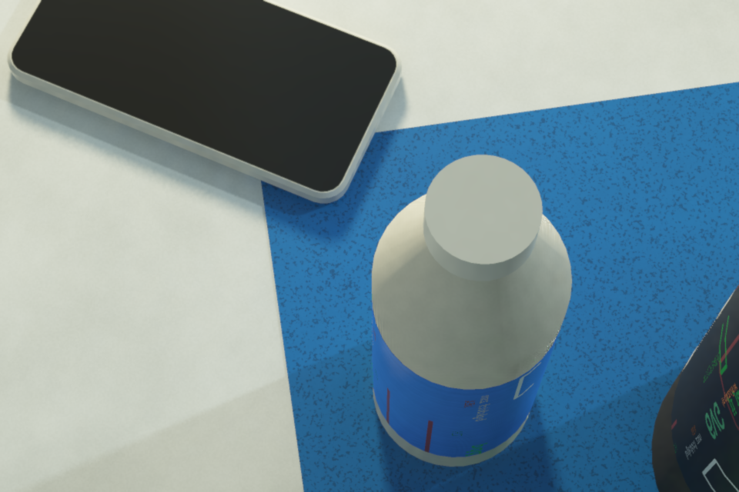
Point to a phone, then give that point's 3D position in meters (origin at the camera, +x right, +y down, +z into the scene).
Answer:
(219, 81), at (-0.057, -0.062, 0.592)

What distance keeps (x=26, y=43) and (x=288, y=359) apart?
0.161 m

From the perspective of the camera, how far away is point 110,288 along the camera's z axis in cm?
57.2

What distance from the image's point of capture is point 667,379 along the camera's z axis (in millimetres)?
558

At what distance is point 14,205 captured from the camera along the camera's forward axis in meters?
0.584

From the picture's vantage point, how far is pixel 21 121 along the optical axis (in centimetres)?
59.6

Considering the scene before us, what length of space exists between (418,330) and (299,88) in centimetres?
18.5

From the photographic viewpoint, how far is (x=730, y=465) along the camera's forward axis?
0.454m

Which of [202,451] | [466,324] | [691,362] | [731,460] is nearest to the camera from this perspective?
[466,324]

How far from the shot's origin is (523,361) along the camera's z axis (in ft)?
1.435

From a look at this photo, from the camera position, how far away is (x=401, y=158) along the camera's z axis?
58.9 centimetres

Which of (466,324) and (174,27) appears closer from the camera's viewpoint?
(466,324)

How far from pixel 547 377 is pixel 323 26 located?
0.526ft

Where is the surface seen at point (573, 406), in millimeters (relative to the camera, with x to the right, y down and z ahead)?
(73, 57, 555)

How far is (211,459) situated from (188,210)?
9.5cm

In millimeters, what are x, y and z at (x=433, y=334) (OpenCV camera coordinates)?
(17, 24, 428)

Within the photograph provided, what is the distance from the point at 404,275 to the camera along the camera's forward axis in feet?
1.399

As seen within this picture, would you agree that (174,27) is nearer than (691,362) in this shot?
No
